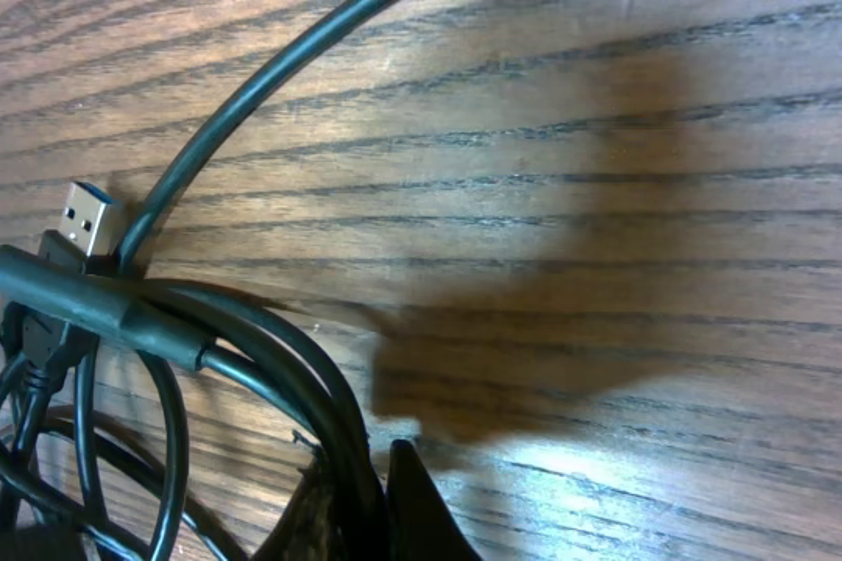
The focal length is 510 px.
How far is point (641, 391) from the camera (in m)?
0.087
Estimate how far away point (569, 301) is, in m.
0.086
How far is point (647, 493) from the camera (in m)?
0.092
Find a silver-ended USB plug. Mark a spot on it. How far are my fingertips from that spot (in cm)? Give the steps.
Where the fingertips would meet: pixel (381, 463), depth: about 9.5 cm
Silver-ended USB plug: pixel (94, 223), depth: about 10.7 cm
Forward = object depth - fingertip depth = 10.7 - 9.5 = 1.2 cm
Right of the fingertips: about -6.1 cm
Down from the fingertips: about -4.6 cm
Straight-line distance = sqrt(forward^2 + right^2 + down^2) = sqrt(1.2^2 + (-6.1)^2 + (-4.6)^2) = 7.7 cm
